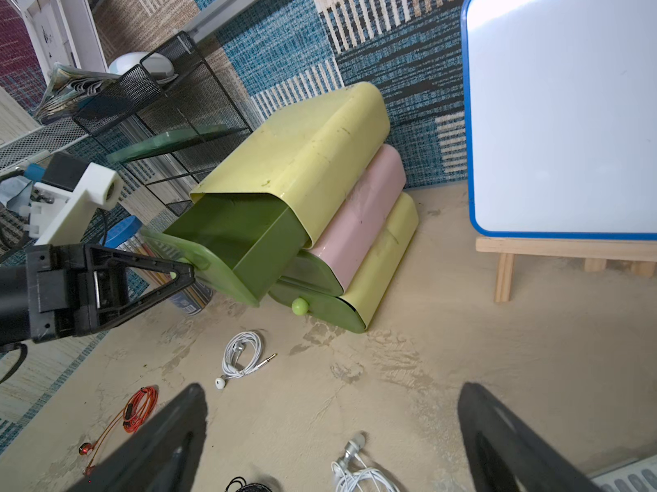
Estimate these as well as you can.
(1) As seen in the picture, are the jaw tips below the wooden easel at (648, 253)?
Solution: yes
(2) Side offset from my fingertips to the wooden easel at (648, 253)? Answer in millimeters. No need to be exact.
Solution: right: 251
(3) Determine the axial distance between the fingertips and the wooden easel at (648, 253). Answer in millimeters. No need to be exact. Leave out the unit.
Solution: 134
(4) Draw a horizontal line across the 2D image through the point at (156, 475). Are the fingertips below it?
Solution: no
